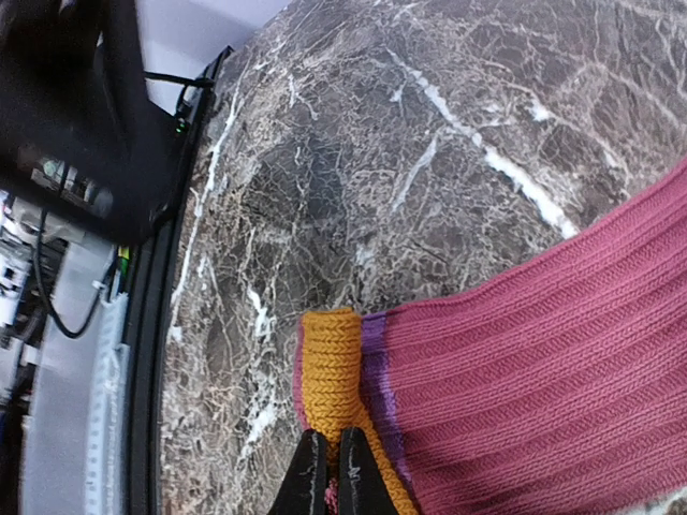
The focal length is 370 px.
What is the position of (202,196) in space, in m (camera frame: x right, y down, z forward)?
(-0.094, -0.044, 0.249)

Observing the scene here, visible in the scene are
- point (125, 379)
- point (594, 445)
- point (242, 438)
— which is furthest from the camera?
point (125, 379)

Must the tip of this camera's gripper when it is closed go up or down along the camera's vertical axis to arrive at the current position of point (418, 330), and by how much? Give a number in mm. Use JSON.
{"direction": "up", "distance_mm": 31}

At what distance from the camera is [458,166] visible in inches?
4.75

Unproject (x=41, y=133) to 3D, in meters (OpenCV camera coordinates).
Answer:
(-0.067, -0.028, 0.062)

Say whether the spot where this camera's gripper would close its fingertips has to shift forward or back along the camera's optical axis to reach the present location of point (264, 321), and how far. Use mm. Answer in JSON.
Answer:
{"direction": "forward", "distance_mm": 58}

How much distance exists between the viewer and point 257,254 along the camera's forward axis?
0.572 ft

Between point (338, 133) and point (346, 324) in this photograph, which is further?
point (338, 133)

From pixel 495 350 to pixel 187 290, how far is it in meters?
0.176

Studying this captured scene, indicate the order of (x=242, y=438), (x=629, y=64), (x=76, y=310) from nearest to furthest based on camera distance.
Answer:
(x=629, y=64), (x=242, y=438), (x=76, y=310)

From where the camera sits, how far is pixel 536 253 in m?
0.092

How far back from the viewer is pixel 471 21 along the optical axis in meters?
0.148

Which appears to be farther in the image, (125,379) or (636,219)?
(125,379)

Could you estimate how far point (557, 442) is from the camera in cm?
6.6

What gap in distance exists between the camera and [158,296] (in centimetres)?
23.1

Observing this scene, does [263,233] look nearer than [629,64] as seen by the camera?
No

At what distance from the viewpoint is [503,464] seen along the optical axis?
0.236ft

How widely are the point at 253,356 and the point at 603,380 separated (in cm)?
12.6

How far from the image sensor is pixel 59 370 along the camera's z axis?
0.353m

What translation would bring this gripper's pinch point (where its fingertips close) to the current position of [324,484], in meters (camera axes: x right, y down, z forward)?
(-0.002, -0.001, -0.022)

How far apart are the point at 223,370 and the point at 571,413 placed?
0.137 m

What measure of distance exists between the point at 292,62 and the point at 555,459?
288mm

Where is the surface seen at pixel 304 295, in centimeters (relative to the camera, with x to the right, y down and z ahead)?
(-1.1, 1.4, 14.3)

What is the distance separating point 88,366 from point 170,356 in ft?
0.531

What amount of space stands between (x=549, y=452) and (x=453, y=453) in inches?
0.96

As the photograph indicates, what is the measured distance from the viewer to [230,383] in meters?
0.149

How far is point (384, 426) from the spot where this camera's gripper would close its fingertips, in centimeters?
1.5
